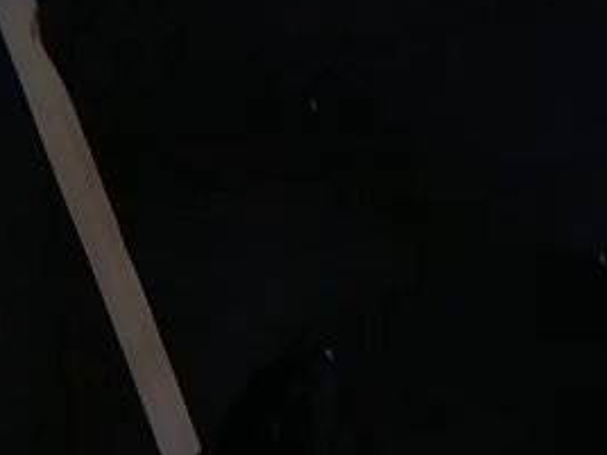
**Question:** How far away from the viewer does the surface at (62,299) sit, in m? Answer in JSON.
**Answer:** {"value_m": 0.622}

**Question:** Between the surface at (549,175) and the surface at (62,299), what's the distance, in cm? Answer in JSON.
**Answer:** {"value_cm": 31.8}

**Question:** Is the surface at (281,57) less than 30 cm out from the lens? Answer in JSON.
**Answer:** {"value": false}

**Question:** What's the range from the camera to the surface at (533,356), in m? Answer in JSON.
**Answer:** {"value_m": 0.522}

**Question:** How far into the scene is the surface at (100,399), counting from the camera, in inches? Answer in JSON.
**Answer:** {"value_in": 24.3}

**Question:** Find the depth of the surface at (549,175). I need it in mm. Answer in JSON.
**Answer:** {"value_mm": 513}

